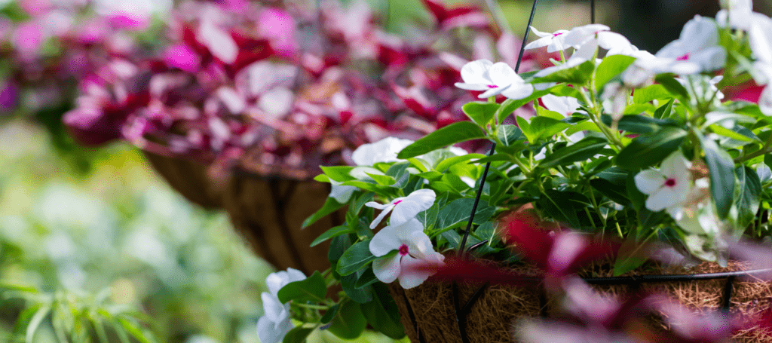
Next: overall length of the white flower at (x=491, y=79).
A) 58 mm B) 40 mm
B
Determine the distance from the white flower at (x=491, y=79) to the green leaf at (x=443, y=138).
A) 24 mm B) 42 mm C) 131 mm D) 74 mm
B
